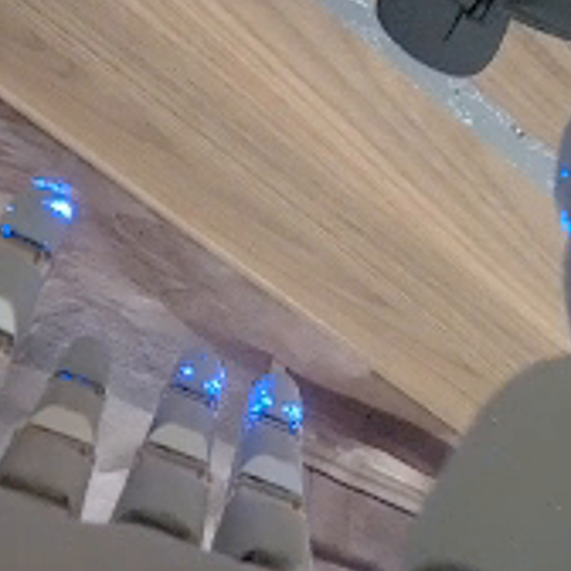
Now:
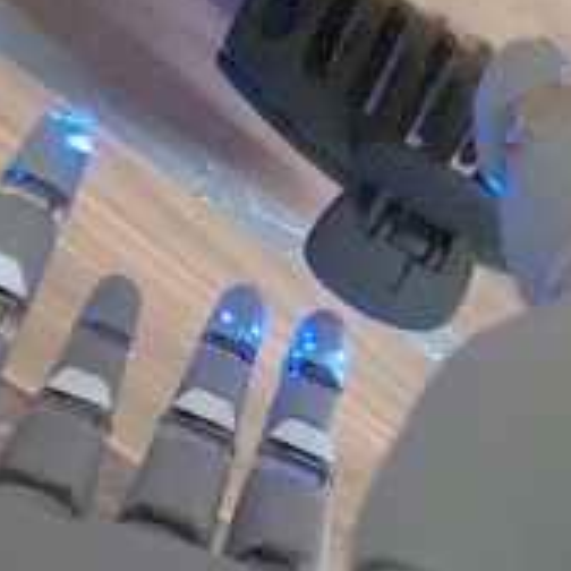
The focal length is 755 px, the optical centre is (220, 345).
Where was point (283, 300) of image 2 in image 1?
[339, 69]
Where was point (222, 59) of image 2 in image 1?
out of view
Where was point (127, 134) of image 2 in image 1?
out of view
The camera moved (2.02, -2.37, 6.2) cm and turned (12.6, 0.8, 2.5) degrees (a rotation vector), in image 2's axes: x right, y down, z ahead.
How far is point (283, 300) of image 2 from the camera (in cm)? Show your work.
Match in image 1: (339, 69)
Lens distortion: small, but non-square pixels can throw off triangulation
Depth by eye ≈ 28.7 cm
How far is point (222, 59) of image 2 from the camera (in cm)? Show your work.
Match in image 1: out of view, so can't triangulate
Depth by eye ≈ 17.3 cm
